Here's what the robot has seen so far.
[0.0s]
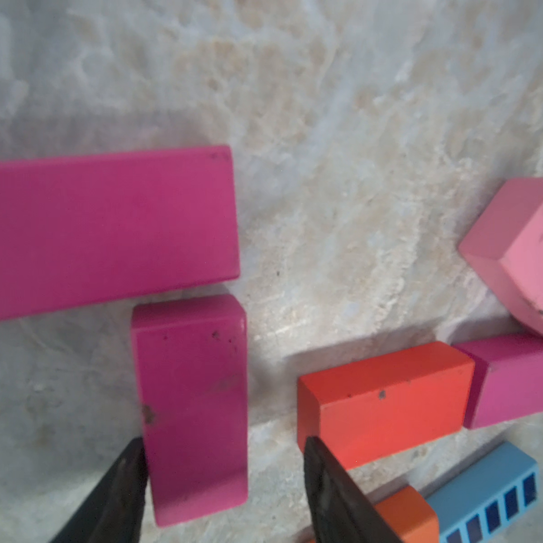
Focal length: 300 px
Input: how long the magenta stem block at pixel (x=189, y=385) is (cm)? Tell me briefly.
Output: I'd put the magenta stem block at pixel (x=189, y=385) at 6.3 cm.
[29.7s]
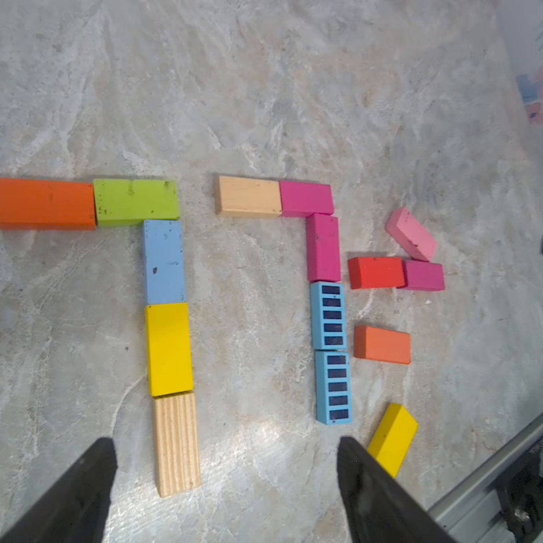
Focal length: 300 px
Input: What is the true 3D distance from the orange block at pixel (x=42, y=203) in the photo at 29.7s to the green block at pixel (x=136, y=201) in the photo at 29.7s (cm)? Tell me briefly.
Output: My estimate is 6.1 cm.
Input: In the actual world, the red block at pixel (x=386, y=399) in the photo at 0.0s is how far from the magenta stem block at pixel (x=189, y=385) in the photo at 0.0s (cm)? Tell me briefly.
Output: Approximately 6.5 cm.
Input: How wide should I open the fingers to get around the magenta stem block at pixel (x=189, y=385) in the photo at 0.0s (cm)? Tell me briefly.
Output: Somewhere near 2.8 cm.
